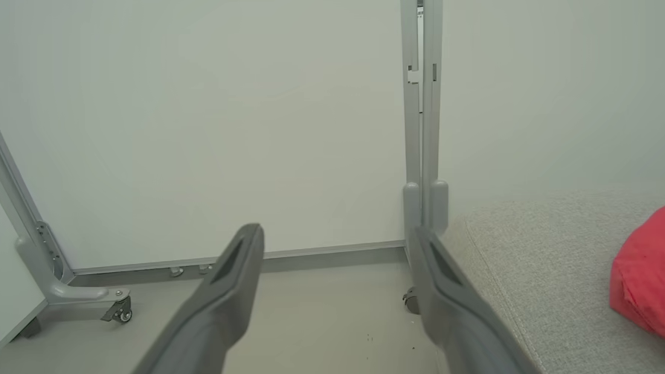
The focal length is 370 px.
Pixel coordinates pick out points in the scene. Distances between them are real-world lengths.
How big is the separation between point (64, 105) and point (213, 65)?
36.2 centimetres

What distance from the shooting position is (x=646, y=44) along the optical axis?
744 mm

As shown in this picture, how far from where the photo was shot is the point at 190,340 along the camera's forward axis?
6.9 centimetres

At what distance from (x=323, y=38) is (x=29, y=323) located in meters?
0.984

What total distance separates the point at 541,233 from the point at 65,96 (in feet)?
3.118

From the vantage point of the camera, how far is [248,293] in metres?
0.090

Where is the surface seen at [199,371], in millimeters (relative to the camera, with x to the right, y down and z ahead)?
(-25, 35, 66)

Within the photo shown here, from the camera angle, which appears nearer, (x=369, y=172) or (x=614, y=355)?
(x=614, y=355)

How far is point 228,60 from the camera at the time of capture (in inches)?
30.22

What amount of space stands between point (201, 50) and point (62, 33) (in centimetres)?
29.1

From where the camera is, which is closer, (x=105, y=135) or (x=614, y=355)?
(x=614, y=355)

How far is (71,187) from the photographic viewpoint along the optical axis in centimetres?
87.3

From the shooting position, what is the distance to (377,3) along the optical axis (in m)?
0.731

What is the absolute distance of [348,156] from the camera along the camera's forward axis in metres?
0.847

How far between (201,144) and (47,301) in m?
0.550

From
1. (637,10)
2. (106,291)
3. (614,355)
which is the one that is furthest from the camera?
(106,291)

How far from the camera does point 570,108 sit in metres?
0.795

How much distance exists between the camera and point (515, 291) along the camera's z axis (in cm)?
35.2

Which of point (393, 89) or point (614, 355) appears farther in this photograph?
point (393, 89)

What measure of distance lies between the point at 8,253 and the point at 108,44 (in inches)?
20.23

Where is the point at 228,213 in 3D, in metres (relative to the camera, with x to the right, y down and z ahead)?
(-0.263, 0.069, 0.902)

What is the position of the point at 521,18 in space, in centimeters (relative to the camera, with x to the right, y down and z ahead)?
(37.2, -33.2, 73.5)

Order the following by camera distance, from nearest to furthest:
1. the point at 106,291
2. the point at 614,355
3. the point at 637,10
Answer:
the point at 614,355 < the point at 637,10 < the point at 106,291
